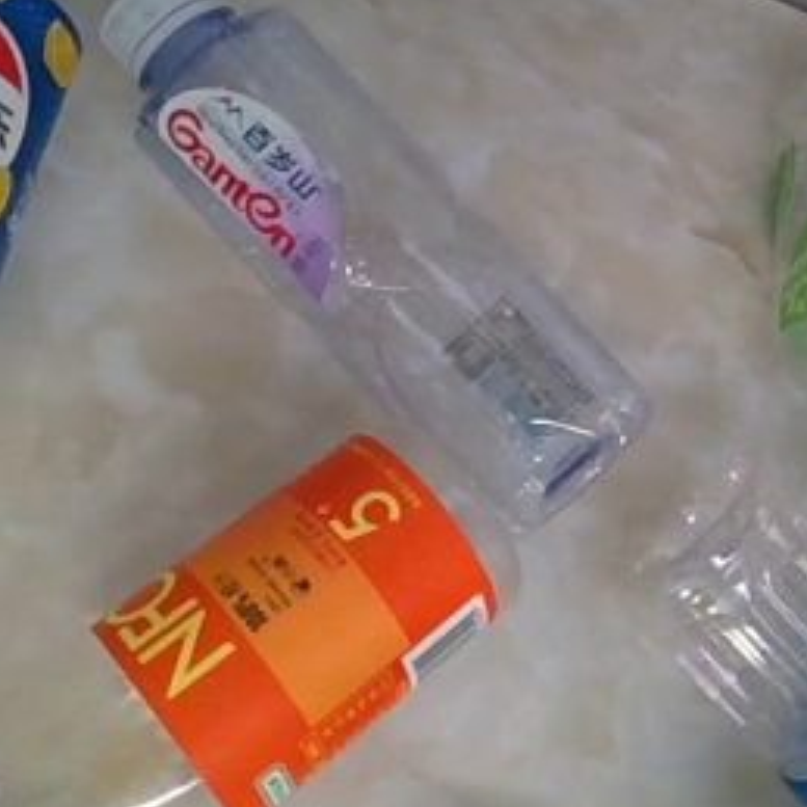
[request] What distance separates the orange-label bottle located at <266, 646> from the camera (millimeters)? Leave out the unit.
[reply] 262
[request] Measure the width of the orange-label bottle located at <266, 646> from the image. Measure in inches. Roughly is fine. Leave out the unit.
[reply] 3
